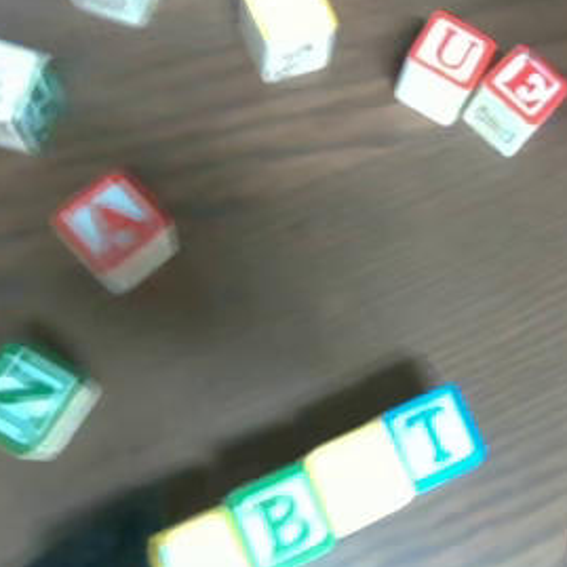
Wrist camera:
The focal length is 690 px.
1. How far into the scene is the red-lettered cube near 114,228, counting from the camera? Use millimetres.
244 millimetres
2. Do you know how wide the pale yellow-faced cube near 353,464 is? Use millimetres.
31 millimetres
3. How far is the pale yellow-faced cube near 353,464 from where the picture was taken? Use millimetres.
238 millimetres
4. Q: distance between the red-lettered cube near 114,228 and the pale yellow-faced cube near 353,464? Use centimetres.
11.9 centimetres
